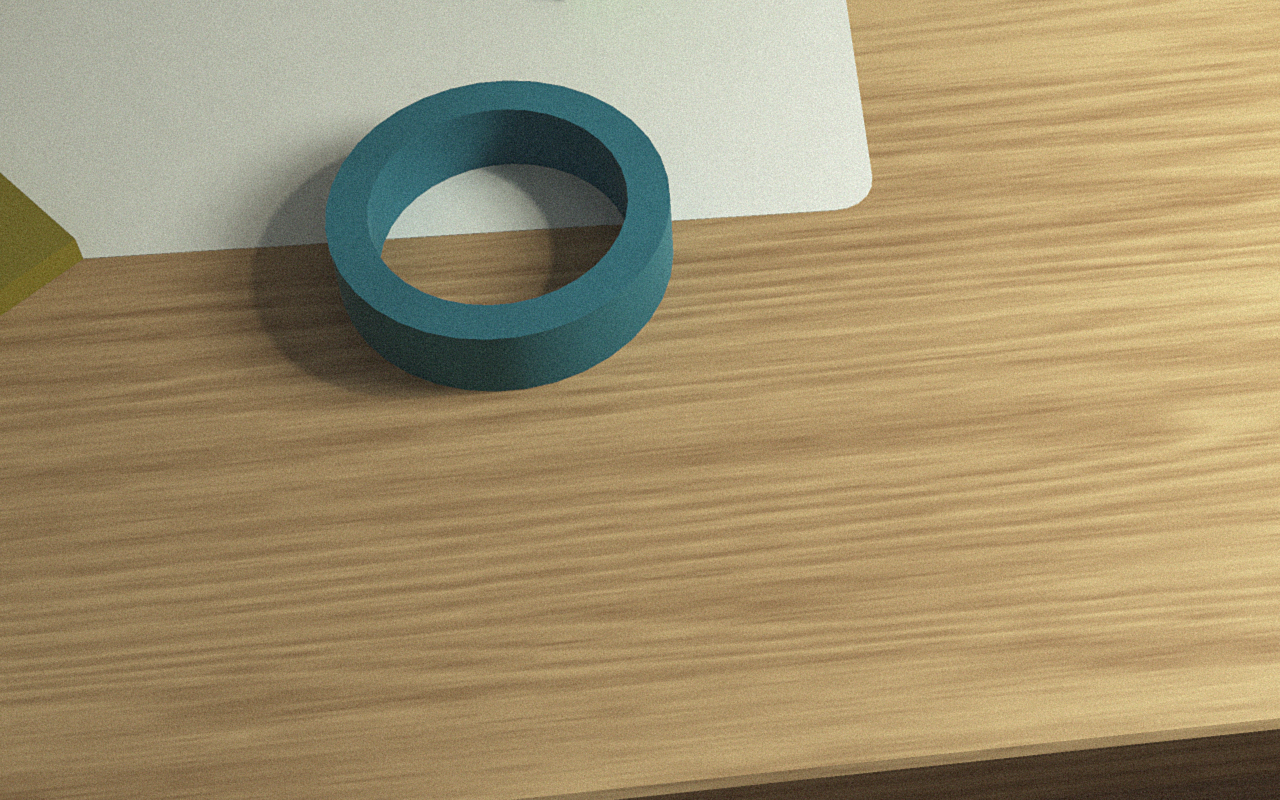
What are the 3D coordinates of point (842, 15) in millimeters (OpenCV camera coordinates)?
(66, -126, 670)

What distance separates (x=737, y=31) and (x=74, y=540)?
26.7 centimetres

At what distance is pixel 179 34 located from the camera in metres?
0.68

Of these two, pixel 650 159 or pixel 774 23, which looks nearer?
pixel 650 159

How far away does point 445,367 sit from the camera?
58.0 cm

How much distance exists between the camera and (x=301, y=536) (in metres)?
0.56

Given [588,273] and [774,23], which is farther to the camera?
[774,23]

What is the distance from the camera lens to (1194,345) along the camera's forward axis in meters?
0.58

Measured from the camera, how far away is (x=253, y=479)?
0.57m

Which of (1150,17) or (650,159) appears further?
(1150,17)

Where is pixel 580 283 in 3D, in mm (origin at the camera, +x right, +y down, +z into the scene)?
(-17, -33, 576)

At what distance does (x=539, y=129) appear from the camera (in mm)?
623

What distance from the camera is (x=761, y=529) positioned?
55.3 centimetres

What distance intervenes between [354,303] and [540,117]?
8.4 cm

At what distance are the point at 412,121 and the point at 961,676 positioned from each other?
0.23 metres

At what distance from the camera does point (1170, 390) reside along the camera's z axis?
1.884 ft

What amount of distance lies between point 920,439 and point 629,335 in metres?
0.09

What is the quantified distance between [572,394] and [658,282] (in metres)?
0.04

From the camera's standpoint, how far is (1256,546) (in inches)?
21.36

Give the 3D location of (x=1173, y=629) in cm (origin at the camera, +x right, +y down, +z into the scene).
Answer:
(13.8, 5.9, 52.9)

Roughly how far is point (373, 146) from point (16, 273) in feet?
0.37
